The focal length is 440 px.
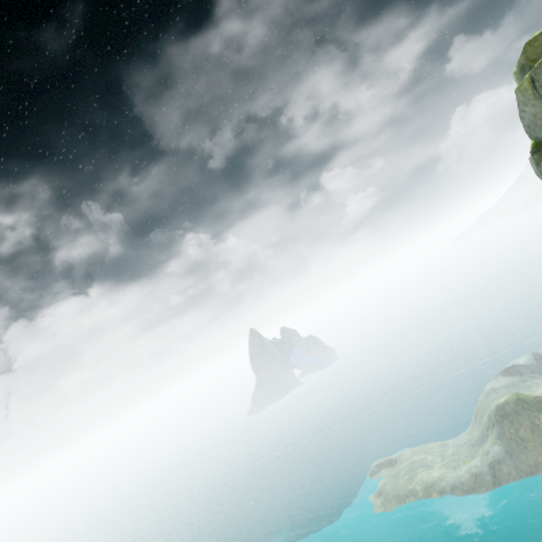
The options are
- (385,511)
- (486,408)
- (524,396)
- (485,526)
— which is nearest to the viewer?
(485,526)

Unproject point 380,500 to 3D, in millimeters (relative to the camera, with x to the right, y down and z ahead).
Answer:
(14356, 31941, 61771)

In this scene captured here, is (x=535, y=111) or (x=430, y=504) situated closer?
(x=535, y=111)

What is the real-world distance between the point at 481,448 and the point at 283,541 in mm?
36994

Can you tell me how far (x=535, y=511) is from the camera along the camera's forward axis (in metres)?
48.9

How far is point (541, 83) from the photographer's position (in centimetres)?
1457

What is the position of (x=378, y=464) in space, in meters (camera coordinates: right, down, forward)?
(16.61, 31.74, 72.71)

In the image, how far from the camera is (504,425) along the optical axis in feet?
182

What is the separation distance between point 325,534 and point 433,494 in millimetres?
16807

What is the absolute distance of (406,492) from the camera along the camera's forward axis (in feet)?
197

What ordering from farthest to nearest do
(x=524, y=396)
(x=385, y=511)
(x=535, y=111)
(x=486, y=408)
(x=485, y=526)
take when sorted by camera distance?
1. (x=486, y=408)
2. (x=385, y=511)
3. (x=524, y=396)
4. (x=485, y=526)
5. (x=535, y=111)

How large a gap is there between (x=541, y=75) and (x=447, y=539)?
53189 mm

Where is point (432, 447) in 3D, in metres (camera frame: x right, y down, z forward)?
(23.11, 26.58, 68.16)

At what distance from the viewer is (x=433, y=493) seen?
57.2 meters

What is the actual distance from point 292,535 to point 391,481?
2442 cm

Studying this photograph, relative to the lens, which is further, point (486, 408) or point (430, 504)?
point (486, 408)

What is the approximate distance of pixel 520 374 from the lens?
69428 millimetres

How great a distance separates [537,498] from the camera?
49.6 metres

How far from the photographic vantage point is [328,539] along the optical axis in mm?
61791

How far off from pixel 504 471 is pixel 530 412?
287 inches

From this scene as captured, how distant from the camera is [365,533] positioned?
5825 centimetres

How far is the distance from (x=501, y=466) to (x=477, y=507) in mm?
5457
